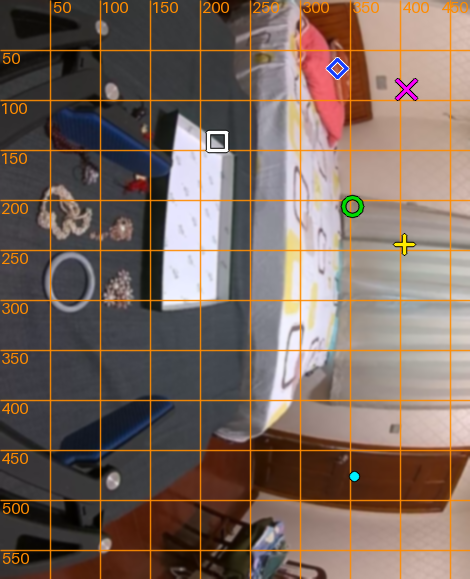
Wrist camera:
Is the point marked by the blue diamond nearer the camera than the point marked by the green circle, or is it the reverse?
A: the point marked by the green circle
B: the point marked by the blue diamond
B

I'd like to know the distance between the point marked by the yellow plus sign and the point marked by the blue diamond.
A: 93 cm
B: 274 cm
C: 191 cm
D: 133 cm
D

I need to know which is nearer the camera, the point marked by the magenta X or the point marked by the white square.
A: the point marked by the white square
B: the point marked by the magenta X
A

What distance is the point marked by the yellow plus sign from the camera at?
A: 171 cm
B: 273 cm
A

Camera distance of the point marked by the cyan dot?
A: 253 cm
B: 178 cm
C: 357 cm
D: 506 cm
B

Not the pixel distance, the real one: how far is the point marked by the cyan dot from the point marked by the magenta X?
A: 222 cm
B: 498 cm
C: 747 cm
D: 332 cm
D

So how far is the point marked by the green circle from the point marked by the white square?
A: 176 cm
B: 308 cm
A

